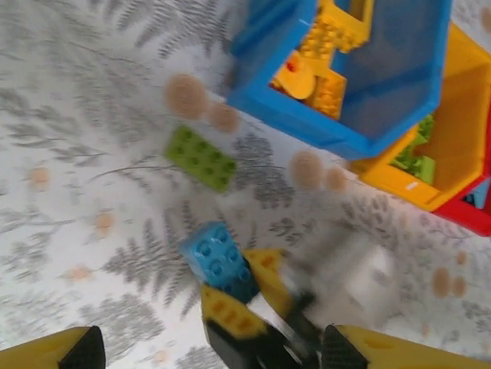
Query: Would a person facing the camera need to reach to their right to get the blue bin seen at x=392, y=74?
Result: No.
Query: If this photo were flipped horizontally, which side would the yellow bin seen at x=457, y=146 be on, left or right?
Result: Left.
